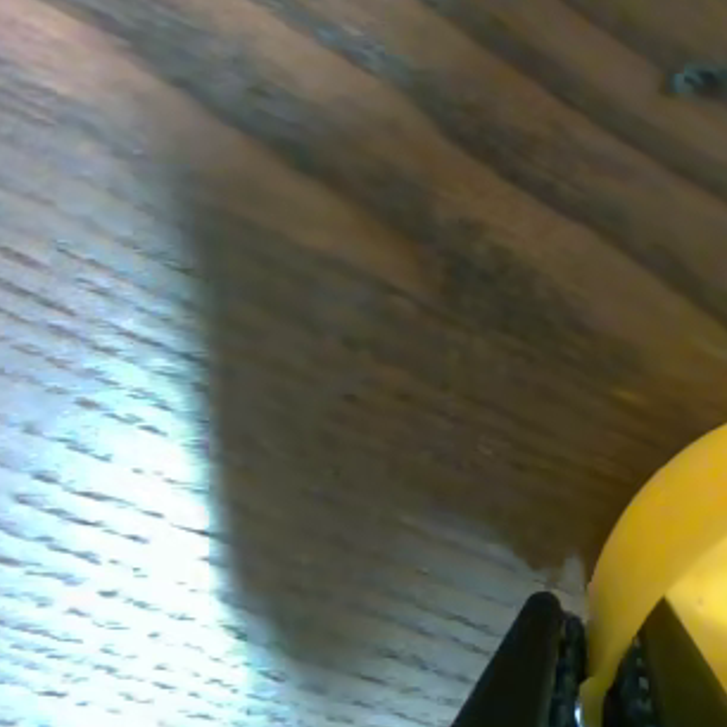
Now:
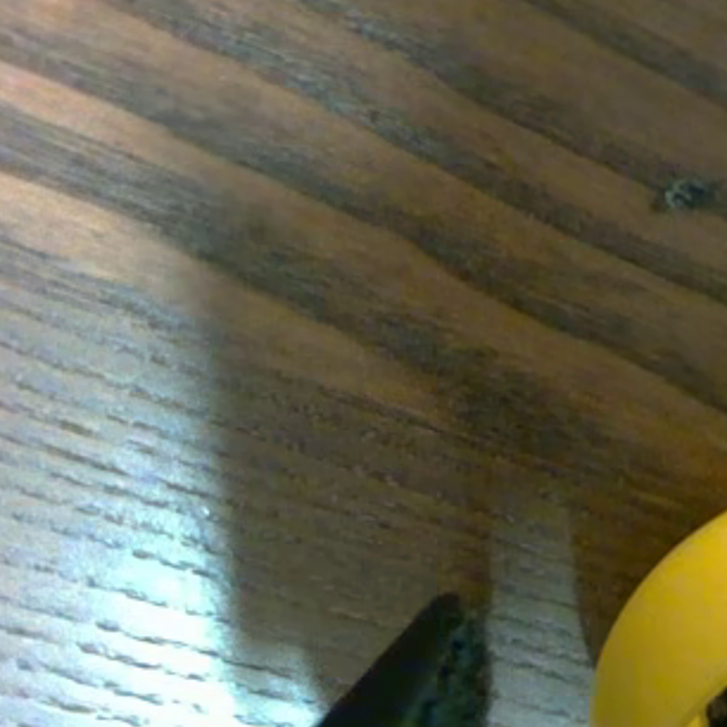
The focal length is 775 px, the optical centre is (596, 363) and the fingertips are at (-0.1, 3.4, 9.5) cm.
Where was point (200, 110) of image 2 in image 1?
out of view
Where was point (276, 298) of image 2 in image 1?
[252, 139]
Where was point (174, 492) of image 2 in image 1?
[126, 340]
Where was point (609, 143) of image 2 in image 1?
[623, 15]
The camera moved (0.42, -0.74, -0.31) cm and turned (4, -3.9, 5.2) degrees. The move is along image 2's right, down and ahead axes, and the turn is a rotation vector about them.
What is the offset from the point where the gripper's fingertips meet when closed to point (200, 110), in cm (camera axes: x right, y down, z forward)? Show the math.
In image 1: out of view, so can't triangulate
Depth by eye: about 8.4 cm
Right of the camera = (x - centre x) * depth / focal length = (200 - 596) * 8.4 / 775 = -4.3 cm
Down from the camera = (y - centre y) * depth / focal length = (110 - 363) * 8.4 / 775 = -2.7 cm
From the fingertips = (right, down, depth) - fingertips = (-4.3, -2.7, 8.4) - (-0.1, 3.4, 9.5) = (-4.2, -6.1, -1.1) cm
Between the fingers? no
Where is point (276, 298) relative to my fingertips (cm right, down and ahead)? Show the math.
In image 1: (252, 139)
Lens distortion: small
With the camera's turn undone = (252, 139) rotated by (-4, 3.9, -5.2) degrees = (303, 230)
Disparity in y = 230 - 298 = -68 px
Pixels from centre = 230 - 363 = -133 px
Depth = (focal length * move down - pixels from centre * move ahead) / disparity = (775 * (-0.74) - (-133) * (-0.31)) / (-68) = (-573.5 - 41.23) / (-68) = -614.73 / (-68) = 9.0 cm
Right of the camera = (x - centre x) * depth / focal length = (276 - 596) * 9.0 / 775 = -3.7 cm
Down from the camera = (y - centre y) * depth / focal length = (298 - 363) * 9.0 / 775 = -0.8 cm
From the fingertips = (right, down, depth) - fingertips = (-3.7, -0.8, 9.0) - (-0.1, 3.4, 9.5) = (-3.6, -4.2, -0.5) cm
Between the fingers? no
